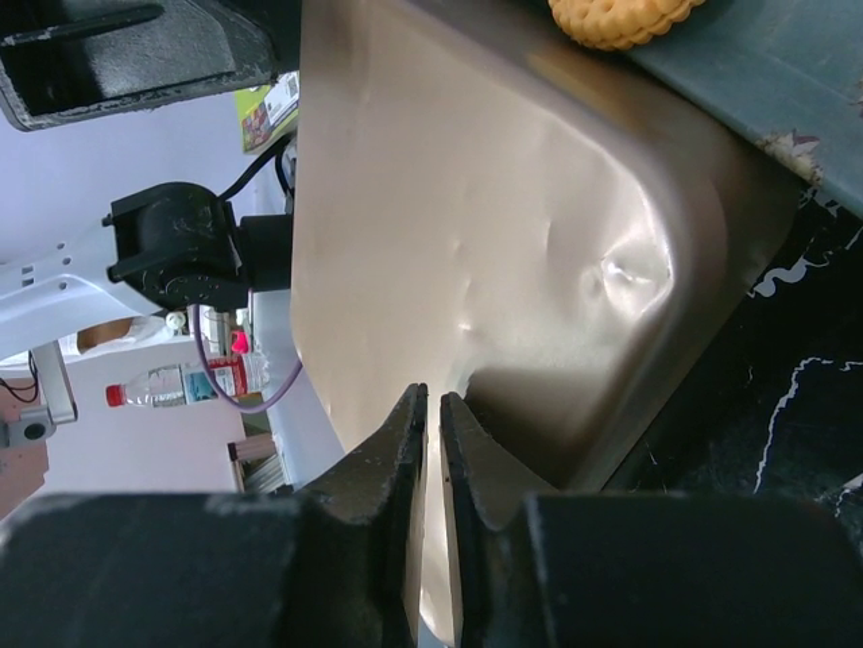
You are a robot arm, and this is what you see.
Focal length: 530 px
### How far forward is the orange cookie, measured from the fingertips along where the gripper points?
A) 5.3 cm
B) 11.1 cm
A

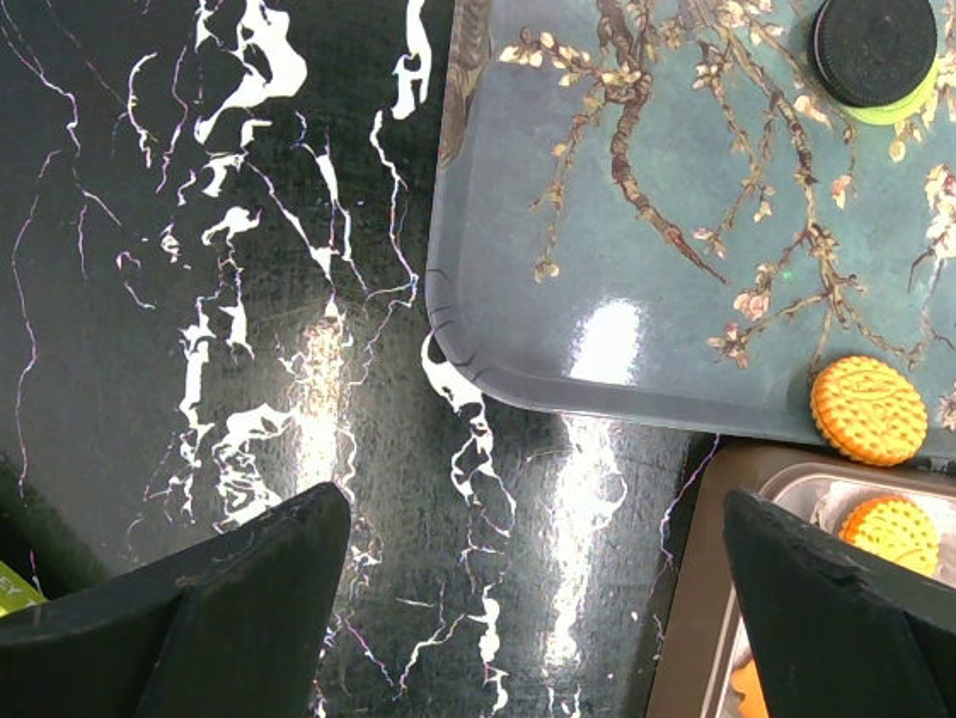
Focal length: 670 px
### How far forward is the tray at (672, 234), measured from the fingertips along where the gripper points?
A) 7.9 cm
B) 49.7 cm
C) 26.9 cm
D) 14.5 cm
D

